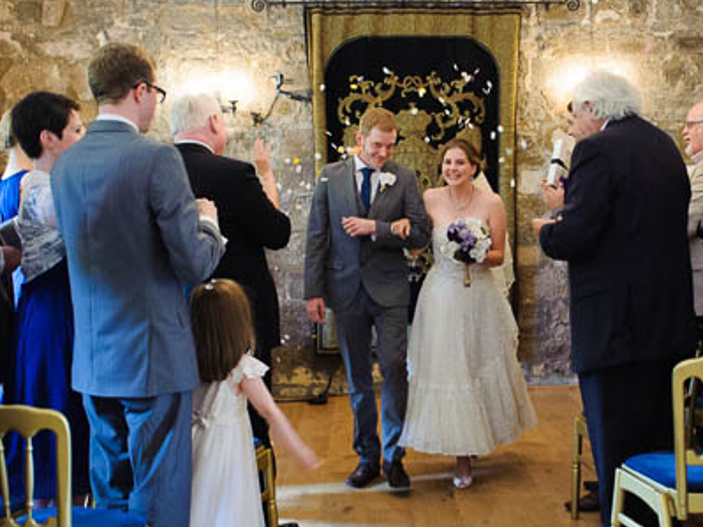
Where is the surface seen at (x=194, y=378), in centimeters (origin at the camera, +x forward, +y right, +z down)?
(277, -44, 32)

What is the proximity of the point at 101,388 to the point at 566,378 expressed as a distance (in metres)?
4.82

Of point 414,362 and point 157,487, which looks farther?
point 414,362

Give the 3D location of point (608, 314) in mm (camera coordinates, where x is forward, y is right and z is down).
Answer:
(3217, 884, 176)

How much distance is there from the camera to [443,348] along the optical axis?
4398 millimetres

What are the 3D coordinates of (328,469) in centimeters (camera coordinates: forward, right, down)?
(480, -11, 103)

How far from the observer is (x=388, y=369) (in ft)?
14.7

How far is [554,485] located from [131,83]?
2.76m

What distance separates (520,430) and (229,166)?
75.8 inches

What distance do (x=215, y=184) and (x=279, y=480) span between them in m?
1.64

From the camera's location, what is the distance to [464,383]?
4380 mm

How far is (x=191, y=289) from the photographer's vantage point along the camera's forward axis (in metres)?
3.18

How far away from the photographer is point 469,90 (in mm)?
6781

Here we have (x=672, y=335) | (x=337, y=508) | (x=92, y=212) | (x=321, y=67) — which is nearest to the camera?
(x=92, y=212)

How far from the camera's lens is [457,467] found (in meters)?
4.56

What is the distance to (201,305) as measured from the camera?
2977 mm

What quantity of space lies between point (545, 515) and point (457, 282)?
3.68ft

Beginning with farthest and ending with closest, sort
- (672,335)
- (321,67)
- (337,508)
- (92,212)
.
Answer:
(321,67) → (337,508) → (672,335) → (92,212)

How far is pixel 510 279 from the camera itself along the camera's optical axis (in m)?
5.28

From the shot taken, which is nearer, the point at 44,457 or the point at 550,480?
the point at 44,457

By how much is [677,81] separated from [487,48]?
1415mm

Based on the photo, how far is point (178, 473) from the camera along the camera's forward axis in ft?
9.12

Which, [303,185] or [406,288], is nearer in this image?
[406,288]
